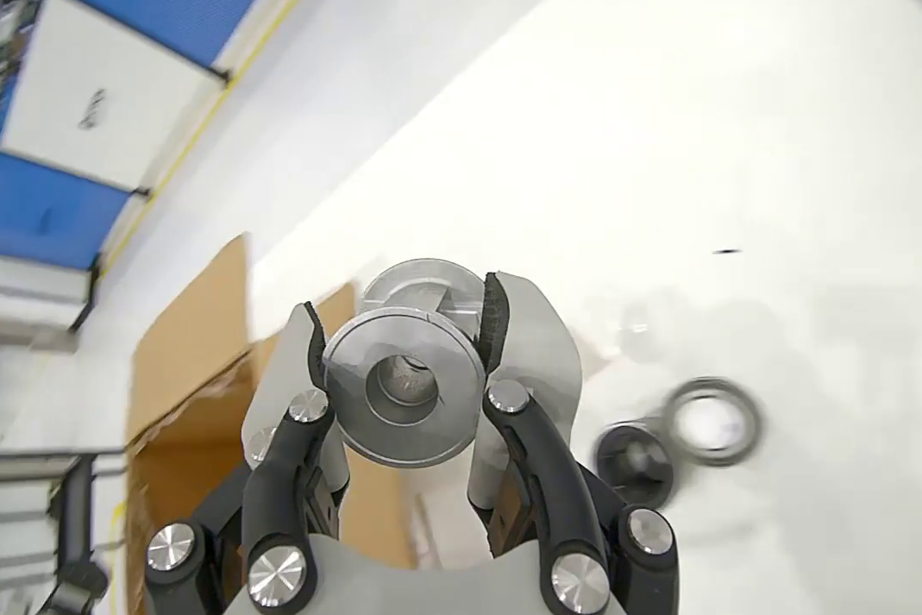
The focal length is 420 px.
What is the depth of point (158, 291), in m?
2.895
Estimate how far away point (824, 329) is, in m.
0.242
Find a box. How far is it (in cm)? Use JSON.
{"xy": [197, 365], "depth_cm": 39.7}
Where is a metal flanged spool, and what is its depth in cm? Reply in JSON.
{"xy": [404, 367], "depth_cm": 11.3}
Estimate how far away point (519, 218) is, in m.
0.394
